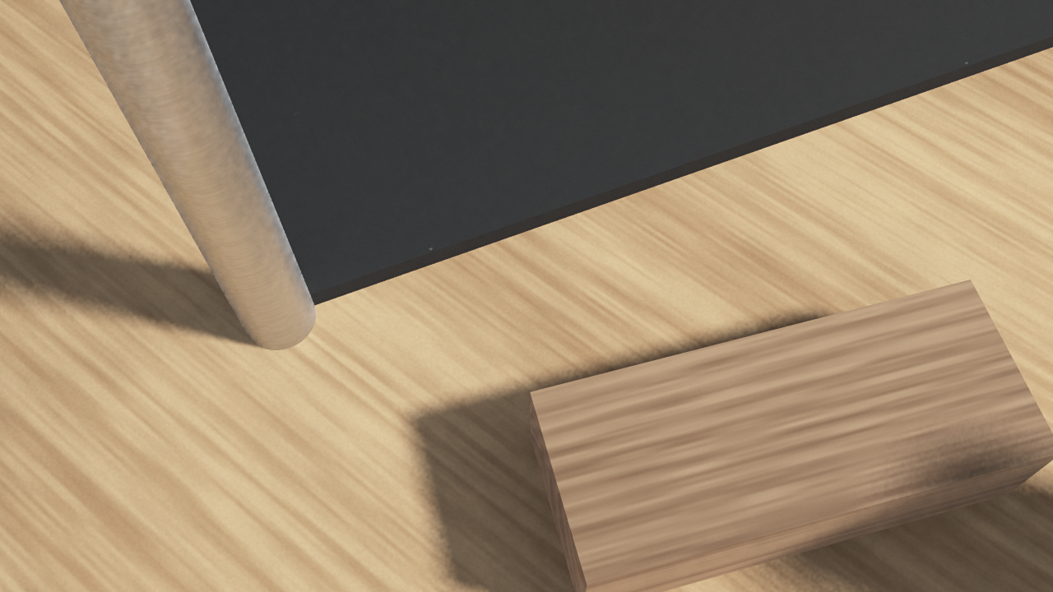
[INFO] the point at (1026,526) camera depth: 0.225 meters
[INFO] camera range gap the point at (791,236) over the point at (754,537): 0.062 meters
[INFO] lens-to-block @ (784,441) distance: 0.206 meters
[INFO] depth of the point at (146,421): 0.238 meters
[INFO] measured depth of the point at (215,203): 0.191 meters
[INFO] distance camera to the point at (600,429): 0.207 meters
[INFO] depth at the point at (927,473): 0.203 meters
